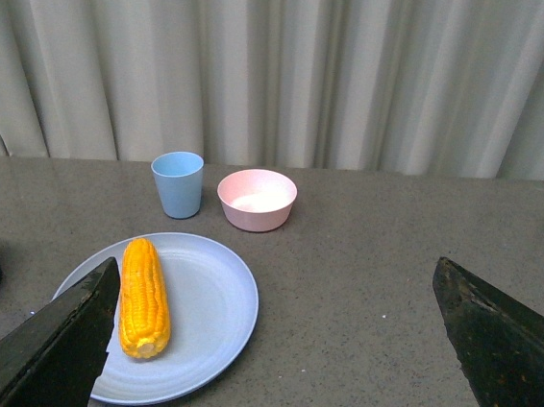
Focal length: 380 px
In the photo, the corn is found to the left of the gripper.
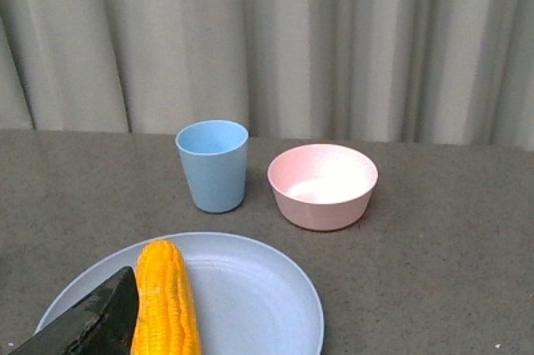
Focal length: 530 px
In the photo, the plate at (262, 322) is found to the left of the gripper.
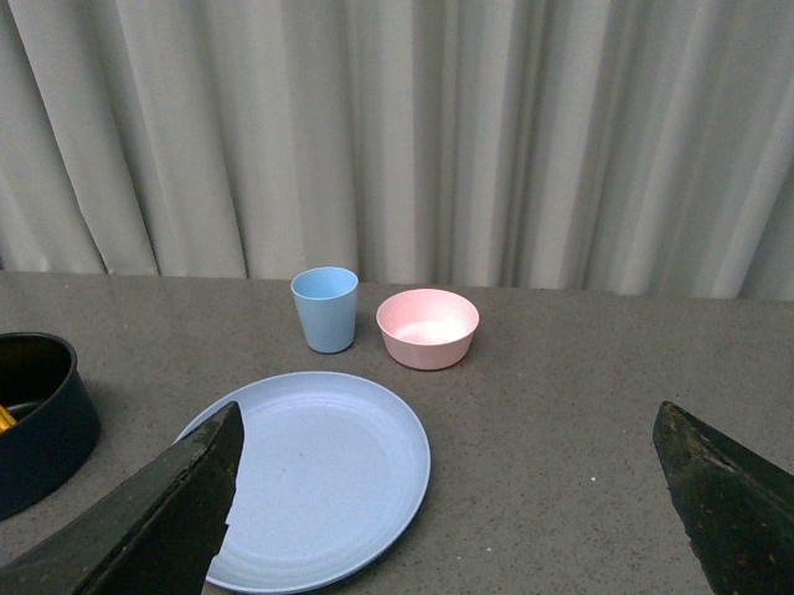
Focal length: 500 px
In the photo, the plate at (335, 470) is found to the left of the gripper.
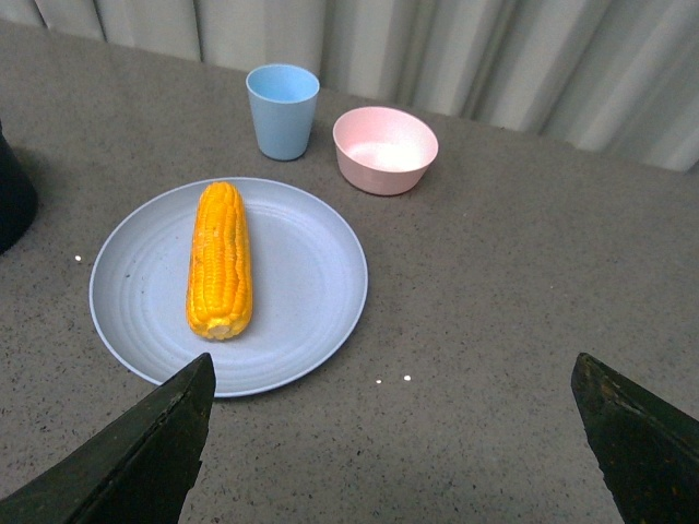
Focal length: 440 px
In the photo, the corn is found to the left of the gripper.
